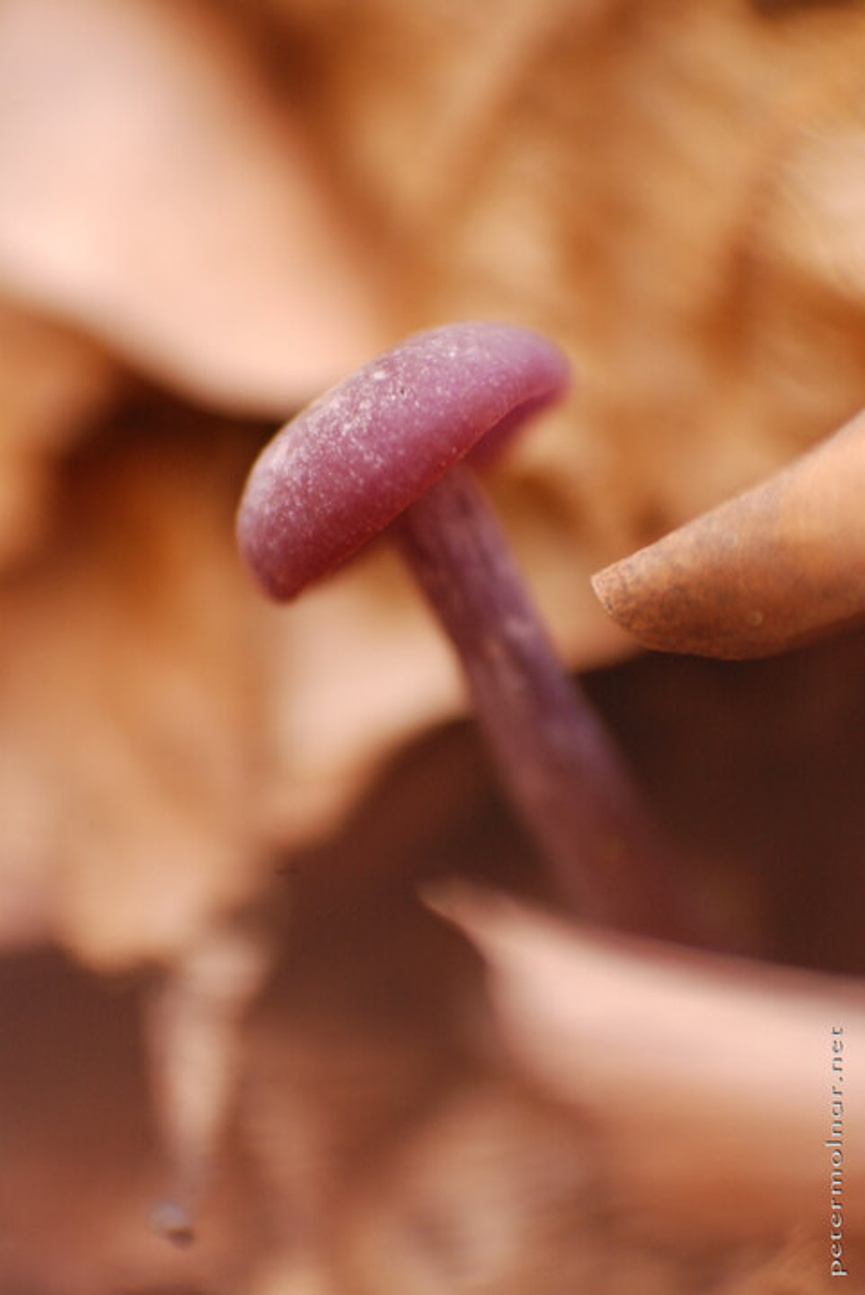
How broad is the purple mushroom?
Maybe 0.020 metres.
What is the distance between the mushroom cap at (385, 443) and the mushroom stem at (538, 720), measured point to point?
roughly 0.023 metres
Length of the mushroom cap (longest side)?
0.019 metres.
